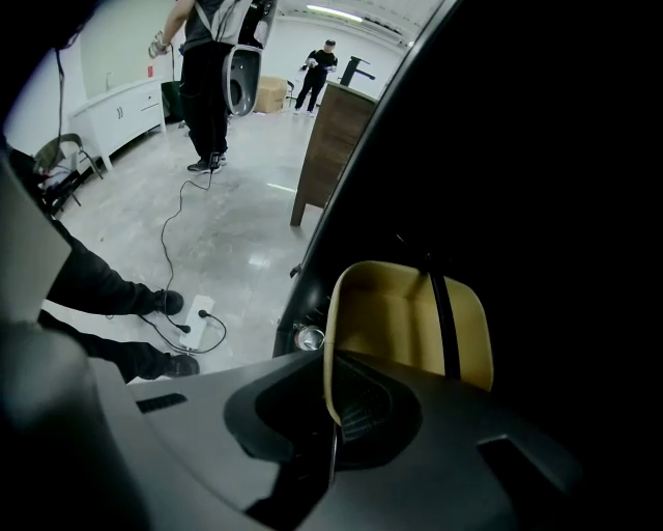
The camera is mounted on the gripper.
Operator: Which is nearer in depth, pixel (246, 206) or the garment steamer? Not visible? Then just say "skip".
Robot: skip
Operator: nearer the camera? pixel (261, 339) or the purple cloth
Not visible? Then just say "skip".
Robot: skip
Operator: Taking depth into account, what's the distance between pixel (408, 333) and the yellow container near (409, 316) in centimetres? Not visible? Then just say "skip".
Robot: About 1.6 centimeters
